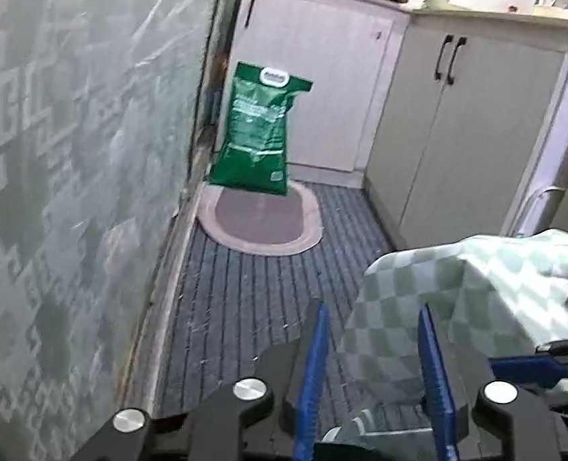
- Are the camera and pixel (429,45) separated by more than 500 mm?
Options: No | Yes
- Yes
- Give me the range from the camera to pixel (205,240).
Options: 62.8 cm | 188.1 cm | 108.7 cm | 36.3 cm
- 108.7 cm
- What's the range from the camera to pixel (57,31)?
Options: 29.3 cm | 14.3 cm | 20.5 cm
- 20.5 cm
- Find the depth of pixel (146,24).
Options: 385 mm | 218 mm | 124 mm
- 385 mm
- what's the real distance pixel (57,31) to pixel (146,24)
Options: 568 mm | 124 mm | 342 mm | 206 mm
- 206 mm
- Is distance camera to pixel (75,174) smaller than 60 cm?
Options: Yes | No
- Yes
